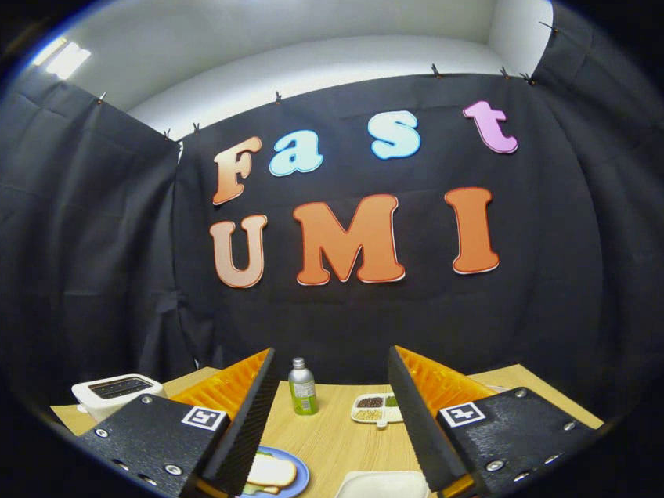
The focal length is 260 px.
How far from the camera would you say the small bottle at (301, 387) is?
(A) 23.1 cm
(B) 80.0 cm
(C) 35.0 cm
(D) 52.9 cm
(D) 52.9 cm
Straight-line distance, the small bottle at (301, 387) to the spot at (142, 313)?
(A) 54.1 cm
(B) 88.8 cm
(B) 88.8 cm
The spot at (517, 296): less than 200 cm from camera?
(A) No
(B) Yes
(B) Yes
